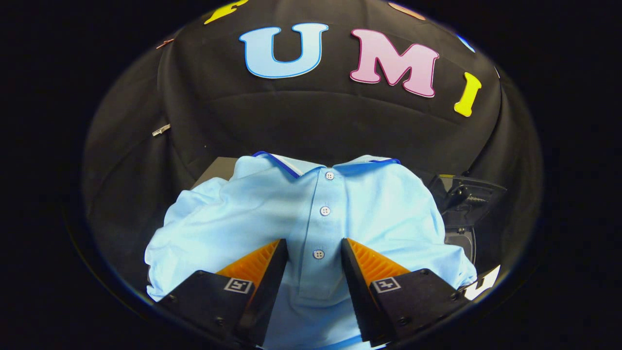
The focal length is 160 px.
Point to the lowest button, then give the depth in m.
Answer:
(318,253), 0.125 m

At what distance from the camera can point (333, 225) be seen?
0.14 metres

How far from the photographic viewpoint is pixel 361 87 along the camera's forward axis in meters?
0.48

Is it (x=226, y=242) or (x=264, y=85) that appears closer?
(x=226, y=242)

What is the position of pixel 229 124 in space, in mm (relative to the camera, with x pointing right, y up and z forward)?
(-393, 301, 608)

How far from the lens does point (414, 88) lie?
436 millimetres

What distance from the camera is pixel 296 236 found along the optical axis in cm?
13.6

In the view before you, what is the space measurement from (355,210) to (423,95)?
2.205 ft

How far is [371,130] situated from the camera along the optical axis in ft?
2.04

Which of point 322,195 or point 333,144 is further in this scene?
point 333,144

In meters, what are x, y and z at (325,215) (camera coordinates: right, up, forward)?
(0.010, -0.036, 0.143)

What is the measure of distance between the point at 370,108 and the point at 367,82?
126 millimetres

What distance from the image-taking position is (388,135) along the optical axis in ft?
2.08

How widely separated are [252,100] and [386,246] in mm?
679

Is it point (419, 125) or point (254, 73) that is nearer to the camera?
point (254, 73)

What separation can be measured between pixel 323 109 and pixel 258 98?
27.0 centimetres

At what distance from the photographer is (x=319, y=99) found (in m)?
0.54

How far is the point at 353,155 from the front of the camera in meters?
0.73

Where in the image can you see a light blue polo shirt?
(370, 209)

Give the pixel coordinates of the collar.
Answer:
(291, 167)
